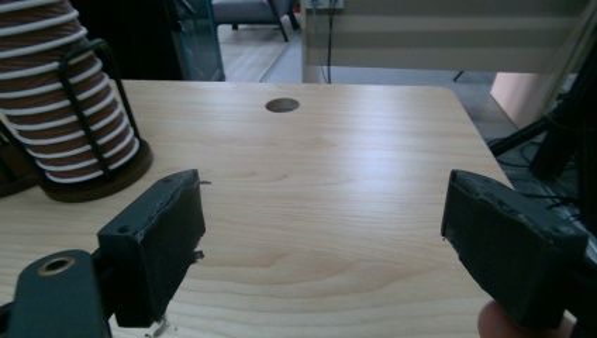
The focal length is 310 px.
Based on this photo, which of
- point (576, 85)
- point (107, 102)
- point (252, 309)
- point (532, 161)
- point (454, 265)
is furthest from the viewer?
point (532, 161)

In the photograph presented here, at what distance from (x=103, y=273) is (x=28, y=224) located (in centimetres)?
28.5

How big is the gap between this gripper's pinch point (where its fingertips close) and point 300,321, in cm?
11.9

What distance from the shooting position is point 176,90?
50.2 cm

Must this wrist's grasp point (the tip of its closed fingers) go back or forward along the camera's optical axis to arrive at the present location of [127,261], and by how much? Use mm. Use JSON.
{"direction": "back", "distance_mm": 48}

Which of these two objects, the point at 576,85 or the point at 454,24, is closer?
the point at 576,85

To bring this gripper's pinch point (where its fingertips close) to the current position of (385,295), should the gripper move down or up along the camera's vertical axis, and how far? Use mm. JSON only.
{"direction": "down", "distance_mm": 78}

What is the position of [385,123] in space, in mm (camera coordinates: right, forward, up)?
(112, 391, 58)

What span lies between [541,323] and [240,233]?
21.1 cm

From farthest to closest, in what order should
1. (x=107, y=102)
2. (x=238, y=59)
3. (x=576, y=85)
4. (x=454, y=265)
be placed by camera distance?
(x=238, y=59)
(x=576, y=85)
(x=107, y=102)
(x=454, y=265)

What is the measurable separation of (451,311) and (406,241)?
0.058 m

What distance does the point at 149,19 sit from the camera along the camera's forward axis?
132.6 cm

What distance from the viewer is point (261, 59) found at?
2.657 meters

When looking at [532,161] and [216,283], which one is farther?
[532,161]

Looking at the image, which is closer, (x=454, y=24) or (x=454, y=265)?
(x=454, y=265)

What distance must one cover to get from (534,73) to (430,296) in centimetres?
175.3

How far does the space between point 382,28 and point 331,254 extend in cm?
138.2

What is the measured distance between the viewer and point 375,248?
23.4 cm

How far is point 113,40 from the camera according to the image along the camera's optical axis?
1.273 metres

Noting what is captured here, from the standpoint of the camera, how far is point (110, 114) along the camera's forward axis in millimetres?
284

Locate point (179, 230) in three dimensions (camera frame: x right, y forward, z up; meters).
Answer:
(-0.031, 0.081, -0.016)

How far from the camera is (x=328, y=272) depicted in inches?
8.59

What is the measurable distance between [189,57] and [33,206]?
4.859ft

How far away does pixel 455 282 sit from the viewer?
209 millimetres

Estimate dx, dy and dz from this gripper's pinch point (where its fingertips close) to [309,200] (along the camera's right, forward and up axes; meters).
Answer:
(0.002, 0.168, -0.023)

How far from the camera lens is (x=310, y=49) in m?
1.483

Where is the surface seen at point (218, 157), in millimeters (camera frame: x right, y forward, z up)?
(-88, 341, 13)
